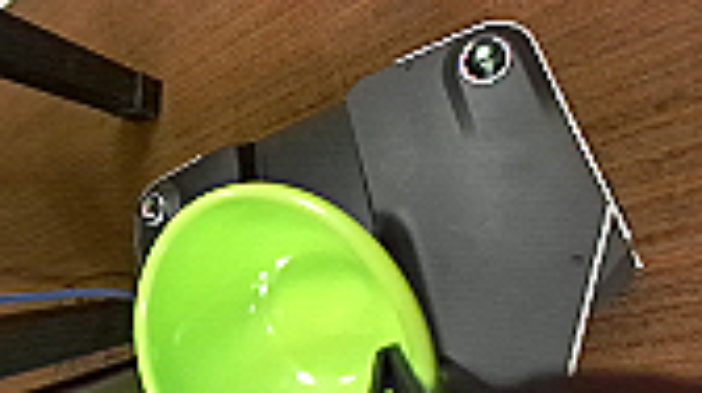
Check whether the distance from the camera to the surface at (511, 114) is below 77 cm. yes
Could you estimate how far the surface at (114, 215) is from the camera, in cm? about 95.2 cm
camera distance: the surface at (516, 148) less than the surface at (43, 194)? yes
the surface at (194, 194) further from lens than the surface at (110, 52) no
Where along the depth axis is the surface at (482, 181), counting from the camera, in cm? about 40.9 cm
